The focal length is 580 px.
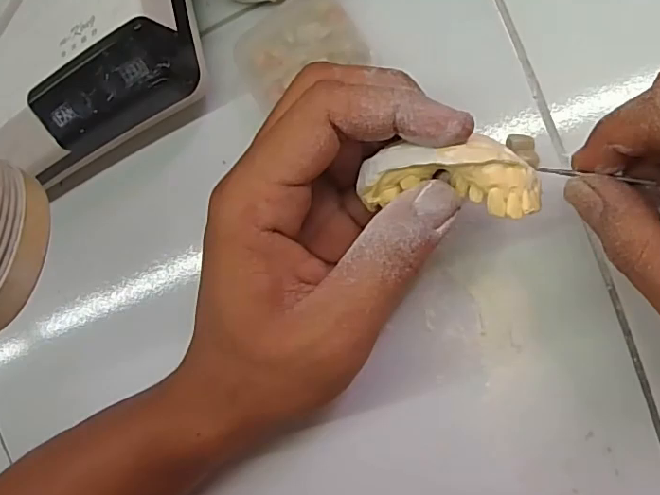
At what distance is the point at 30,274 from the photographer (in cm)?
17.9

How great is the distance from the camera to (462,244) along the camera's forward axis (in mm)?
244

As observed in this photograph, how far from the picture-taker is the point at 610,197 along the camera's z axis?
17.1 cm

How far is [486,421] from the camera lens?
0.245 metres

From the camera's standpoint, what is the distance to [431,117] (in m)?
0.179

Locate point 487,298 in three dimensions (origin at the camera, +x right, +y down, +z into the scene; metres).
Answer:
(0.067, 0.022, 0.241)

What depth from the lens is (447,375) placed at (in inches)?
9.75

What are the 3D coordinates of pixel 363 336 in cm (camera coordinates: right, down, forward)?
(1.1, 2.9, 19.2)

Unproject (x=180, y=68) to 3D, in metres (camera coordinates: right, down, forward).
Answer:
(-0.068, -0.075, 0.239)

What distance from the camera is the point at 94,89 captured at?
0.766ft

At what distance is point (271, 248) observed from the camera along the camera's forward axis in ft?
0.631

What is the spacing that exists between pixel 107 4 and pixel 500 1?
0.568 ft

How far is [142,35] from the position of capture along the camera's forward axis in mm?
220
